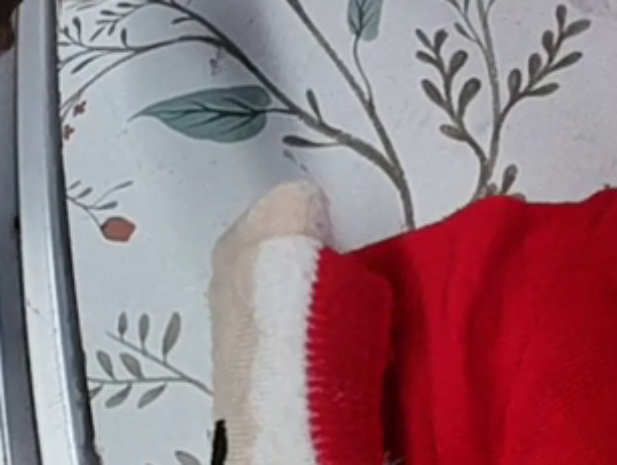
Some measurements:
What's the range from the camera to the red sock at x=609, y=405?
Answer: 8.7cm or so.
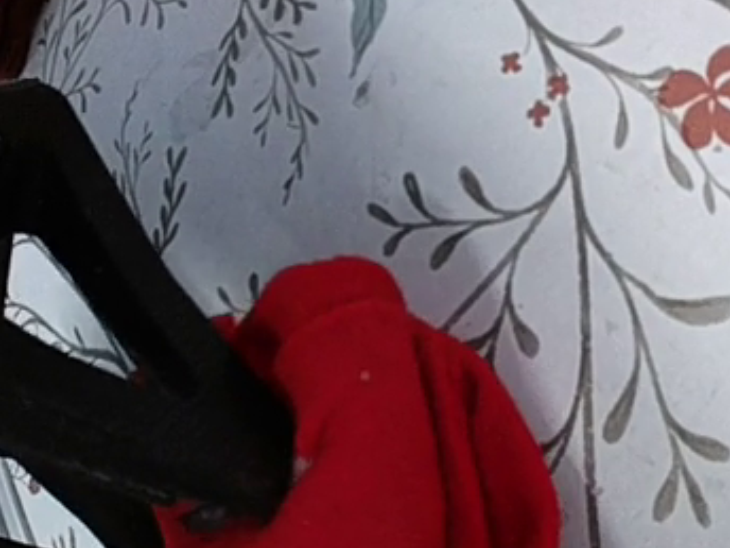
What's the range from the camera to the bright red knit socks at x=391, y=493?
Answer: 7.7cm or so.
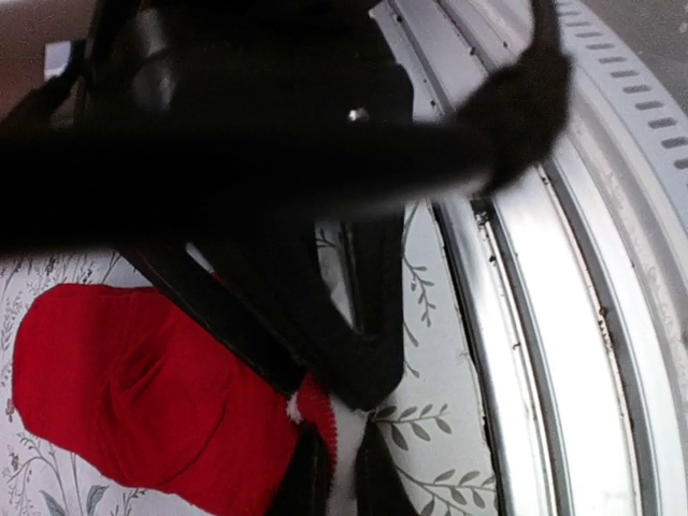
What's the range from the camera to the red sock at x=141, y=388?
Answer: 12.1cm or so.
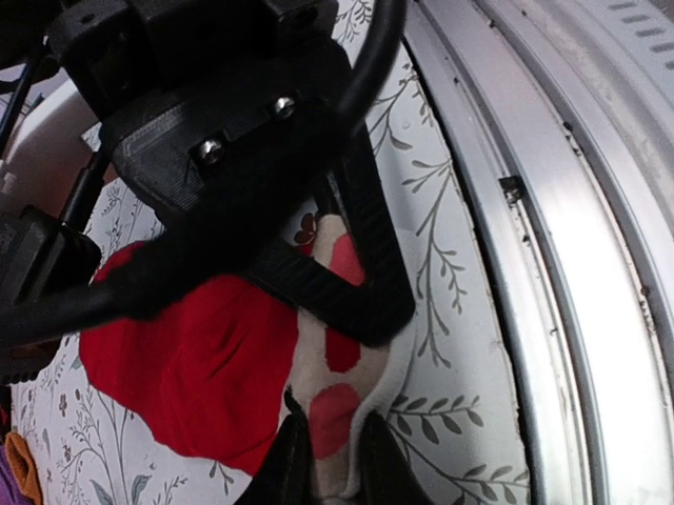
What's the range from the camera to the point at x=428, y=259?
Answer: 11.3cm or so.
